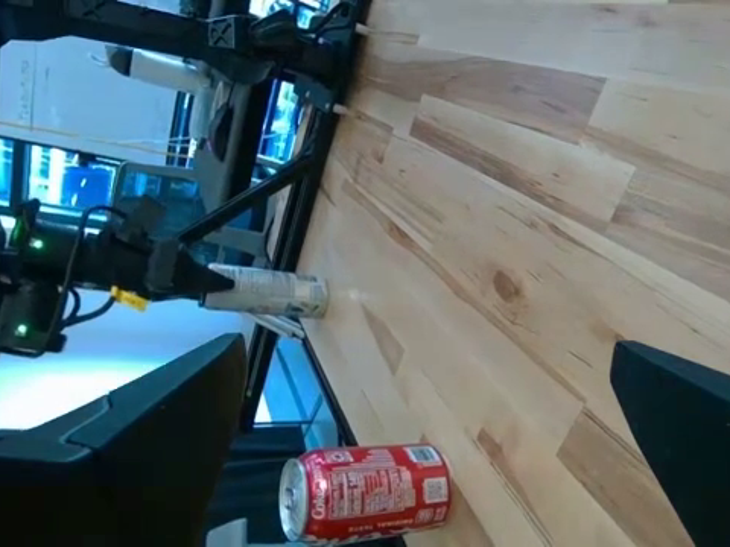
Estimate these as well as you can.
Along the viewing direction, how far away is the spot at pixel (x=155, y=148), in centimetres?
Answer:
about 266.3 cm
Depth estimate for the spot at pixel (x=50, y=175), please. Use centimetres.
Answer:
about 282.0 cm
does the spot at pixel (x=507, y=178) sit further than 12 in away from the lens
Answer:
yes
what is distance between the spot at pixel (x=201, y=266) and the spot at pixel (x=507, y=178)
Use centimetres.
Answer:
about 35.2 cm
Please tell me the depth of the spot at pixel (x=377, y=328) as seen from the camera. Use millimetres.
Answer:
about 534 mm
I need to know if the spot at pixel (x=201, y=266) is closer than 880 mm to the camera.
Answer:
yes
